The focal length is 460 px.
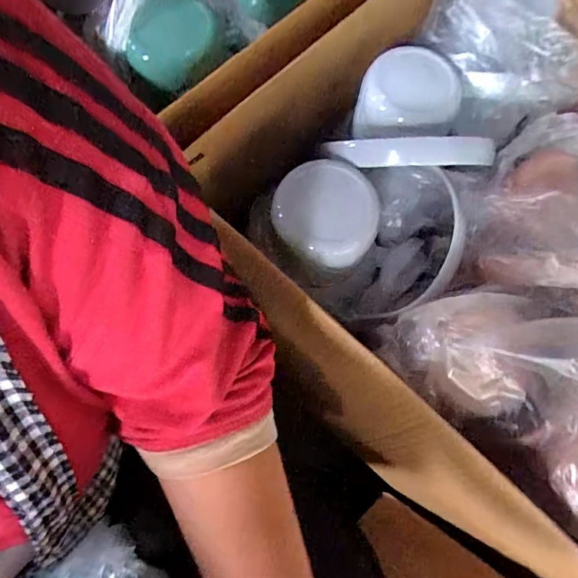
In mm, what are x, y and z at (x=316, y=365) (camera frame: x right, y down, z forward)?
(27, 76, 442)

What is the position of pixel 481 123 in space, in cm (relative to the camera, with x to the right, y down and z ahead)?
(18.5, -15.7, 45.7)

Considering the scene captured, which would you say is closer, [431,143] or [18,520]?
[18,520]

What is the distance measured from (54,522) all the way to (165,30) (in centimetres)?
50.5

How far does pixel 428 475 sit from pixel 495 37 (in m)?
0.404

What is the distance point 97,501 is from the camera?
0.313 meters

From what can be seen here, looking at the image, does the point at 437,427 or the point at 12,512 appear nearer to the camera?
the point at 12,512

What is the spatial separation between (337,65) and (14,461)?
16.79 inches

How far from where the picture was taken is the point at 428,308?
340mm

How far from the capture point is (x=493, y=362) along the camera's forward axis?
33.8cm

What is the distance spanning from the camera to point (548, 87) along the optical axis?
42.8 cm

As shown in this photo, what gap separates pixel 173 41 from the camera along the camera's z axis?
1.783 ft

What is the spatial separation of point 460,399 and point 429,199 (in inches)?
8.72

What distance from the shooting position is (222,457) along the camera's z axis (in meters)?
0.251

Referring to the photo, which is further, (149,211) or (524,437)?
(524,437)

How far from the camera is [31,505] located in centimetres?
19.7

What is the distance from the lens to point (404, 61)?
1.511ft

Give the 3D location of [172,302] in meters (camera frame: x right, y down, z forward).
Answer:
(-0.054, 0.007, 0.217)

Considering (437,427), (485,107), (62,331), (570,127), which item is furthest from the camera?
(485,107)

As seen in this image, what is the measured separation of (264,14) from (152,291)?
415mm

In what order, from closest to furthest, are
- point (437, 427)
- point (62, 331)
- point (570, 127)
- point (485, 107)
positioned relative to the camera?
point (62, 331) < point (437, 427) < point (570, 127) < point (485, 107)

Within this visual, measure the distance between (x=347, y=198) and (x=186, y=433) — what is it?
0.256 meters

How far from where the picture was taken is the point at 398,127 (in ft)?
1.505
